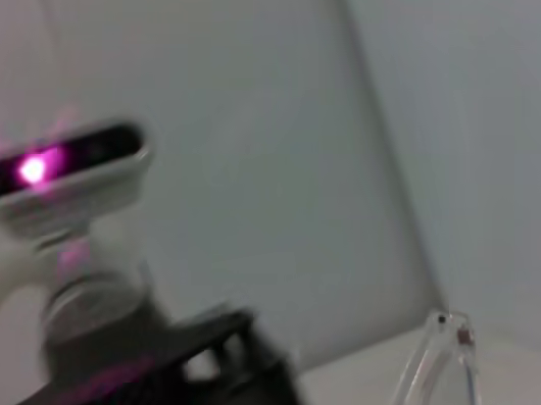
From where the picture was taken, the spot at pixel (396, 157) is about 0.785 m away.
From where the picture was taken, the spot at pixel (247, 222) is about 0.730 m away.
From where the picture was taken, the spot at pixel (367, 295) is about 0.781 m away.
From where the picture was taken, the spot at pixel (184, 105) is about 0.702 m away.
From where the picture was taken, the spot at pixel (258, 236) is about 0.735 m away.
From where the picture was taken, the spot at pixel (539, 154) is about 0.584 m away.
